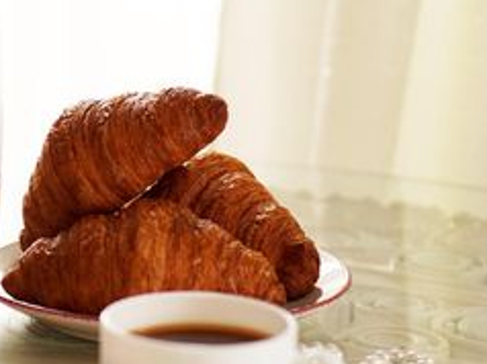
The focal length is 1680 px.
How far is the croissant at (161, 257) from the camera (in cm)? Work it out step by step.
Edge pixels: (1, 281), (273, 265)
True span ≈ 17.7 cm
Span in the image = √((273 - 1)² + (281 - 265)²) = 272 px
Depth = focal length · true span / span in the image = 1680 · 17.7 / 272 = 109.3 cm
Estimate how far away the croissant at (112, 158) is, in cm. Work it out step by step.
Edge pixels: (22, 200), (229, 115)
True span ≈ 15.3 cm
Span in the image = √((229 - 22)² + (200 - 115)²) = 224 px
Depth = focal length · true span / span in the image = 1680 · 15.3 / 224 = 114.8 cm
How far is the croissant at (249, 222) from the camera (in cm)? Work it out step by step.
Edge pixels: (165, 175), (313, 290)
True span ≈ 13.1 cm
Span in the image = √((313 - 165)² + (290 - 175)²) = 187 px
Depth = focal length · true span / span in the image = 1680 · 13.1 / 187 = 117.7 cm
